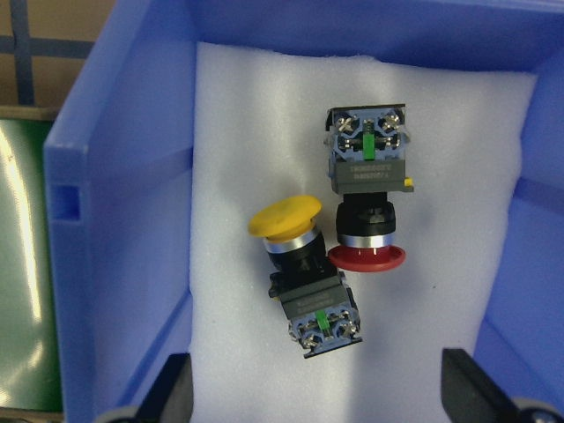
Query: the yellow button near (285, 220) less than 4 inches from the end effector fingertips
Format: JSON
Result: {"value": true}
